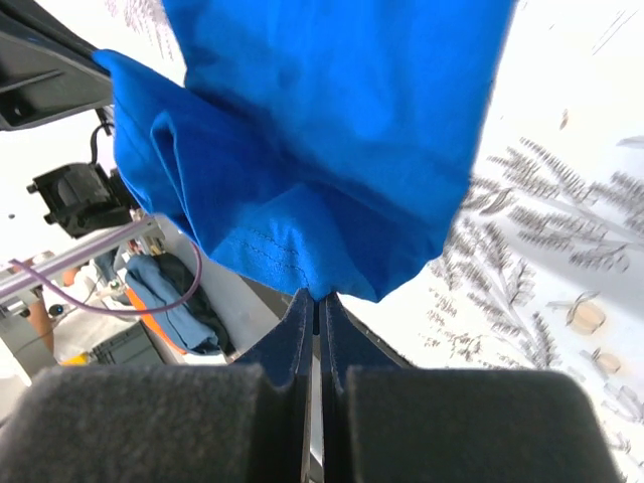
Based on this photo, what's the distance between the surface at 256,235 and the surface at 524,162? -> About 10.8 cm, straight-line.
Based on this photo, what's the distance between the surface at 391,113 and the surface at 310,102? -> About 5.0 cm, straight-line.
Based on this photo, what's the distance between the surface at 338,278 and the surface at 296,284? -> About 2.7 cm, straight-line.
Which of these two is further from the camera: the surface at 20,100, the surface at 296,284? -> I think the surface at 20,100.
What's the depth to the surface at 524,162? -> Looks like 12.7 cm.
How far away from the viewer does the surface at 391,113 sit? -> It's roughly 15.3 cm from the lens.
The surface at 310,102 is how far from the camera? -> Looks like 18.7 cm.
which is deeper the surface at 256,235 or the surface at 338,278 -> The surface at 256,235 is deeper.
